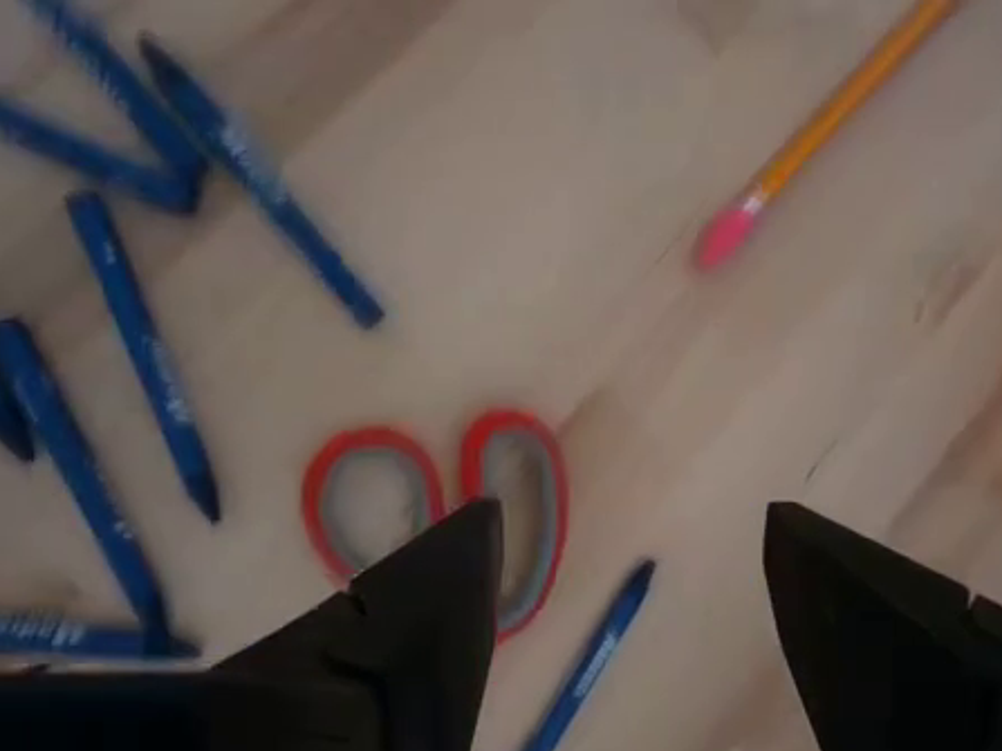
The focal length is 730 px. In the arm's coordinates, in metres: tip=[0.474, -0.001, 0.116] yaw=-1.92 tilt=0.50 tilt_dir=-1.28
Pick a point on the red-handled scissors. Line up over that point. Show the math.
Red-handled scissors: pixel (507, 429)
Going straight down, the gripper lands at: (446, 452)
Gap right in the picture ~ 0.019 m
Gap up in the picture ~ 0.007 m
Picture right, in the arm's axes = (cos(yaw), sin(yaw)) = (cos(-1.92), sin(-1.92)) = (-0.342, -0.940)
Picture up, in the arm's axes = (-sin(yaw), cos(yaw)) = (0.940, -0.342)
Move = gap right * picture right + gap up * picture up = 0.019 * (-0.342, -0.940) + 0.007 * (0.940, -0.342) = (0.000, -0.020) m
Goal = tip + move = (0.474, -0.001) + (0.000, -0.020) = (0.474, -0.021) m
Length of the move = sqrt(0.000**2 + (-0.020)**2) = 0.02000 m
Lined up before moving (within 0.02 m)? 0.02000 >= 0.02, so no
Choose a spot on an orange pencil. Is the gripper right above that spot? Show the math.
Orange pencil: pixel (731, 225)
Going straight down, the gripper lands at: (446, 452)
Gap right in the picture ~ 0.097 m
Gap up in the picture ~ 0.075 m
Picture right, in the arm's axes = (cos(yaw), sin(yaw)) = (cos(-1.92), sin(-1.92)) = (-0.342, -0.940)
Picture up, in the arm's axes = (-sin(yaw), cos(yaw)) = (0.940, -0.342)
Move = gap right * picture right + gap up * picture up = 0.097 * (-0.342, -0.940) + 0.075 * (0.940, -0.342) = (0.037, -0.117) m
Goal = tip + move = (0.474, -0.001) + (0.037, -0.117) = (0.511, -0.118) m
Length of the move = sqrt(0.037**2 + (-0.117)**2) = 0.123 m
Lined up (within 0.02 m)? 0.123 >= 0.02, so no
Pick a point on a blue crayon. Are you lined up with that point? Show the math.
Blue crayon: pixel (88, 211)
Going straight down, the gripper lands at: (446, 452)
Gap right in the picture ~ -0.089 m
Gap up in the picture ~ 0.064 m
Picture right, in the arm's axes = (cos(yaw), sin(yaw)) = (cos(-1.92), sin(-1.92)) = (-0.342, -0.940)
Picture up, in the arm's axes = (-sin(yaw), cos(yaw)) = (0.940, -0.342)
Move = gap right * picture right + gap up * picture up = -0.089 * (-0.342, -0.940) + 0.064 * (0.940, -0.342) = (0.091, 0.062) m
Goal = tip + move = (0.474, -0.001) + (0.091, 0.062) = (0.565, 0.061) m
Length of the move = sqrt(0.091**2 + 0.062**2) = 0.110 m
Lined up (within 0.02 m)? 0.110 >= 0.02, so no
